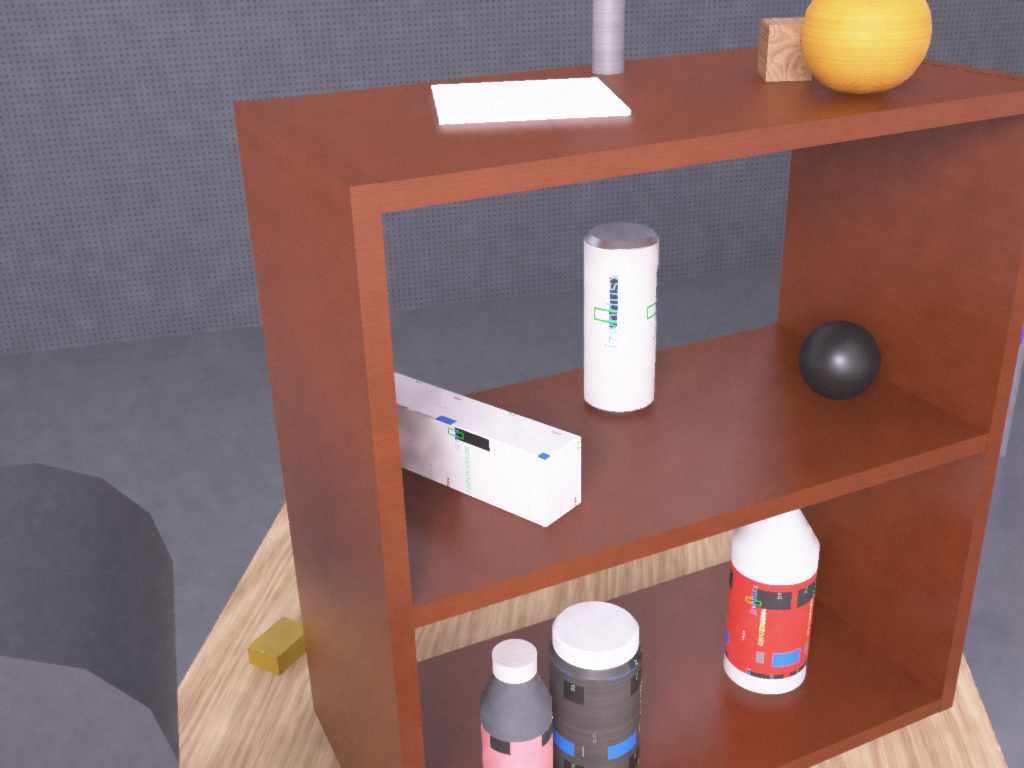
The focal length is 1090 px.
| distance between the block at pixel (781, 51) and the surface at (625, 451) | 28.3 centimeters |
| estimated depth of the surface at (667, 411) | 81.6 centimeters |
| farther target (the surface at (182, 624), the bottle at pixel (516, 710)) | the surface at (182, 624) |
